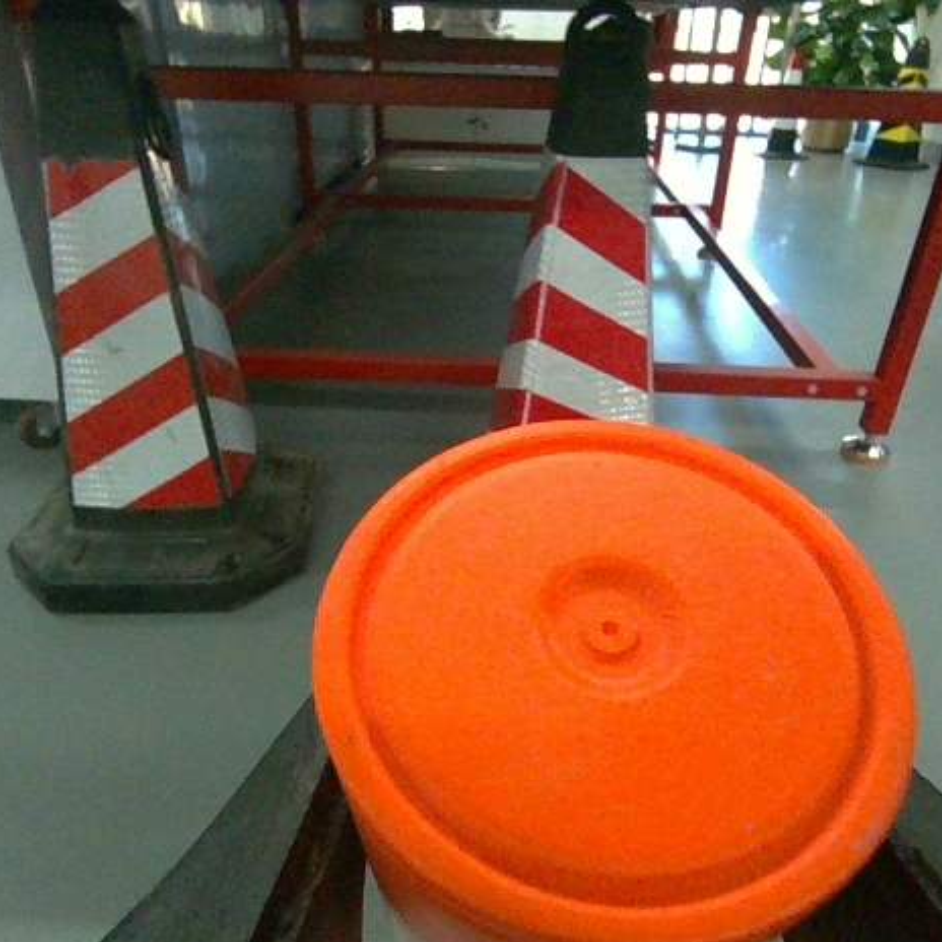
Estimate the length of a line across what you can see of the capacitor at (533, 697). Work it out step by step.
True size ~ 4.7 cm
Edges: (313, 697), (914, 697)
Size in the image = 914 - 313 = 601 px
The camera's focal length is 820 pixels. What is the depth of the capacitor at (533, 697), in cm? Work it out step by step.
Distance from the camera = focal length * true size / size in the image = 820 * 4.7 / 601 = 6.4 cm
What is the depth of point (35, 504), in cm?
121.2
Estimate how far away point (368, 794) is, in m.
0.062
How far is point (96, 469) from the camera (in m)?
0.981
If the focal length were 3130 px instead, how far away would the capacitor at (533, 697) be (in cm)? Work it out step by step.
Distance from the camera = focal length * true size / size in the image = 3130 * 4.7 / 601 = 24.5 cm
